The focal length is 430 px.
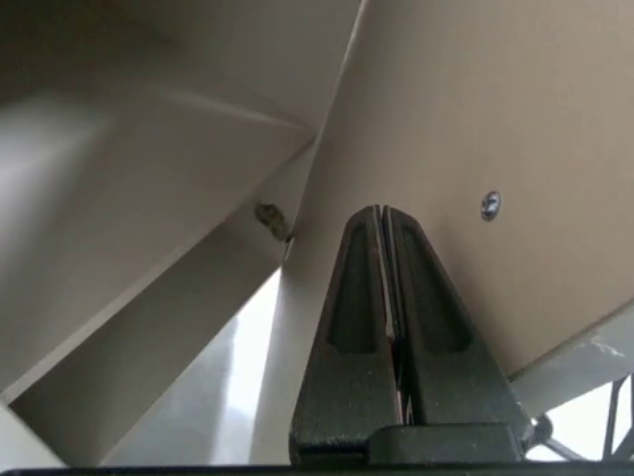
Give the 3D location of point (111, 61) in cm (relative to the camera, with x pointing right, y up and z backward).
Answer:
(-22.5, 19.4, -49.0)

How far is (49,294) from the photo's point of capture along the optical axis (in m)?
0.323

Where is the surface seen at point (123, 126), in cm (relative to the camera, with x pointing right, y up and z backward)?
(-19.0, 11.0, -43.9)

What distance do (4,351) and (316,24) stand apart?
1.231 feet

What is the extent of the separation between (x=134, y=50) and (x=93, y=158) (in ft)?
0.588

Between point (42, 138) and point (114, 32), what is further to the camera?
point (114, 32)

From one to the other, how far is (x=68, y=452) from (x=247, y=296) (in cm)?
28.2

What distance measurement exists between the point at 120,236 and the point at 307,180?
256 mm

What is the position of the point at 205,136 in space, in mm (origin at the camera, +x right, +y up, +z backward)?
(-116, 106, -464)

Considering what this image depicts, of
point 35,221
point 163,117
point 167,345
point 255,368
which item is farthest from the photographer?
point 255,368

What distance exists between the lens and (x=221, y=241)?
2.255 feet

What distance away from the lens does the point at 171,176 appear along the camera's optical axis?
41.9 cm

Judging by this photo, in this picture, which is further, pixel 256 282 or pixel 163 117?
pixel 256 282

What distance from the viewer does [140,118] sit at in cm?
45.2

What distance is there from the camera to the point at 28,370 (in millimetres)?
290

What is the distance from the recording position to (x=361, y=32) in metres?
0.397

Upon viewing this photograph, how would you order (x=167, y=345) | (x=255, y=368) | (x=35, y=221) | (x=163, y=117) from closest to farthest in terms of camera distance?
(x=35, y=221) < (x=163, y=117) < (x=167, y=345) < (x=255, y=368)

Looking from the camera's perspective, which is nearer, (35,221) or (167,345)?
(35,221)

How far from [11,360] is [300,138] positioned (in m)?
0.342

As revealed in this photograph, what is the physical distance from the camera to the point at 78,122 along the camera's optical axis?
0.425m

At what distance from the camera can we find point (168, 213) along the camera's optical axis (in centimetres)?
39.5

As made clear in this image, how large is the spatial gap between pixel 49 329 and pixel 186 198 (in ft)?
0.513

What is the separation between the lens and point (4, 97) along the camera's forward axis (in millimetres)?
417
